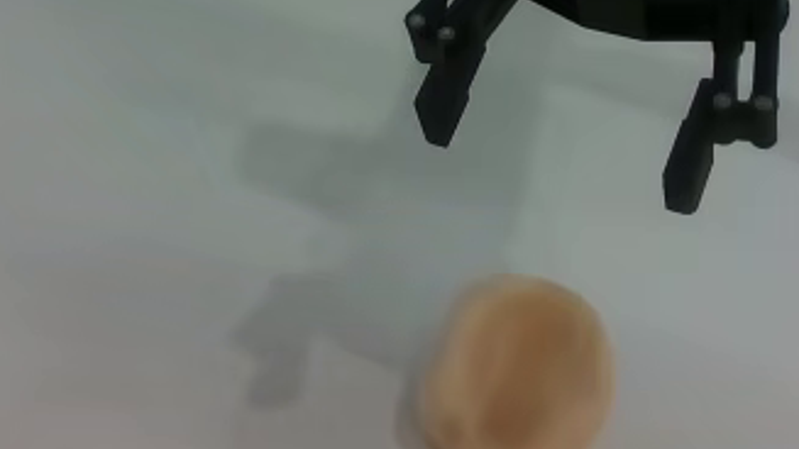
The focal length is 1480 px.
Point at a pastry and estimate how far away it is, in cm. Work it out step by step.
Position in the image: (516, 379)
Edges: (437, 332), (597, 432)
Apparent size = sqrt((597 - 437)^2 + (432 - 332)^2) = 189 px
Physical size ≈ 5.5 cm
Distance from the camera = focal length * physical size / apparent size = 1480 * 5.5 / 189 = 43.1 cm
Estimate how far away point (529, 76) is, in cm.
68.2
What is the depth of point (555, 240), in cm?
56.5
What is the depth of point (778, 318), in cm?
54.3
